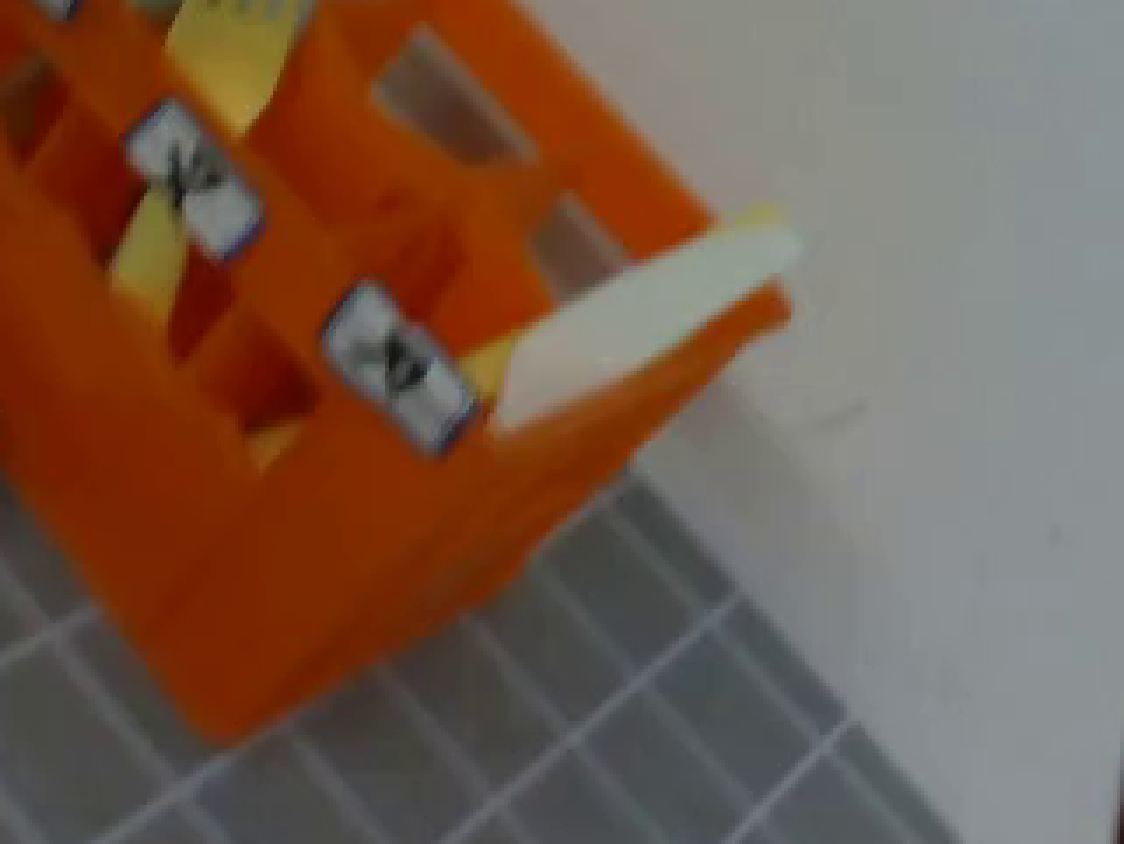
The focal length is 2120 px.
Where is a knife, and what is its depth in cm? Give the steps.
Location: (639, 316)
Edges: (614, 274), (662, 355)
Size in the image = √((662 − 614)² + (355 − 274)²) = 94 px
Real size ≈ 2.0 cm
Distance = focal length × real size ÷ size in the image = 2120 × 2.0 ÷ 94 = 45.1 cm
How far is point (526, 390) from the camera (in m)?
0.428
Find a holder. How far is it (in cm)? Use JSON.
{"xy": [229, 453], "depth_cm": 46.4}
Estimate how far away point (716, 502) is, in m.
0.634
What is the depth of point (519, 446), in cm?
41.7
